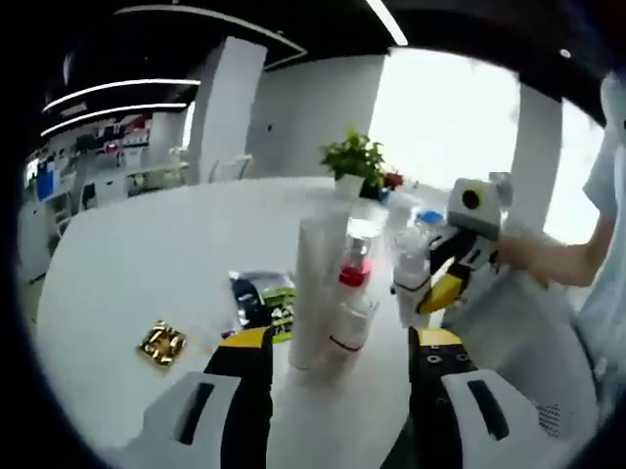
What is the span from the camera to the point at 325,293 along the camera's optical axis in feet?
0.47

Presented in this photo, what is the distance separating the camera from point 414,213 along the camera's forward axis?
36.80 inches

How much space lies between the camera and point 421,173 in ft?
6.82

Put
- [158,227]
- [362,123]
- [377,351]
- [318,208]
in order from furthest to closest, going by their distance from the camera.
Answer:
[362,123], [318,208], [158,227], [377,351]

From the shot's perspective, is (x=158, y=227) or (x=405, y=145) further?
(x=405, y=145)

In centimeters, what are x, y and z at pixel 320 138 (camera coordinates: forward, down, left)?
(251.9, -136.5, 17.2)

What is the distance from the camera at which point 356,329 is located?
0.489ft

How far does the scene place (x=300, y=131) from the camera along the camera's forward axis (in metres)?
2.60

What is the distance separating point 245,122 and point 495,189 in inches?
117.12

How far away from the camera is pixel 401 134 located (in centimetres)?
204.5

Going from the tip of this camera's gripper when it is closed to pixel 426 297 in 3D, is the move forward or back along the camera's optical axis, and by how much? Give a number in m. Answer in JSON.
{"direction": "forward", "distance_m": 0.042}

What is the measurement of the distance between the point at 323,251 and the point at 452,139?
93.38 inches

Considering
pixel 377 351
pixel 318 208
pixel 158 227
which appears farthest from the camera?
pixel 318 208

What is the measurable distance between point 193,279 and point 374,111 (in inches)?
99.67

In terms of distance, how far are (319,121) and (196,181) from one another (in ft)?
5.95

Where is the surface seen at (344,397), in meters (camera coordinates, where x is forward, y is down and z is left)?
(0.177, 0.169, -0.012)

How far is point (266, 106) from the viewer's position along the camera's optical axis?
269.4 centimetres

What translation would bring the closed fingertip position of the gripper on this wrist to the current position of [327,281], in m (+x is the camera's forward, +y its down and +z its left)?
(0.018, -0.022, 0.002)

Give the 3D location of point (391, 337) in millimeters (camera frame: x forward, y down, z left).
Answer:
(271, 141, -85)

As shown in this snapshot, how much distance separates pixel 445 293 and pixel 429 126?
2.35m

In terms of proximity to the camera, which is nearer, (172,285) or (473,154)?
(172,285)

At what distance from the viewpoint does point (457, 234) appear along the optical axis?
0.722ft

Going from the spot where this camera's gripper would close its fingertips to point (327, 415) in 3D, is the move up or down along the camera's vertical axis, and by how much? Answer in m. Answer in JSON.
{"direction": "down", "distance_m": 0.126}

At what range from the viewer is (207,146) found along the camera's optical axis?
2.03 metres

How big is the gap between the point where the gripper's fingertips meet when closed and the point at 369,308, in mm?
44

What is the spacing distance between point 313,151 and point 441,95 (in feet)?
5.96

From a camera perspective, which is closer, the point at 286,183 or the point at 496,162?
the point at 286,183
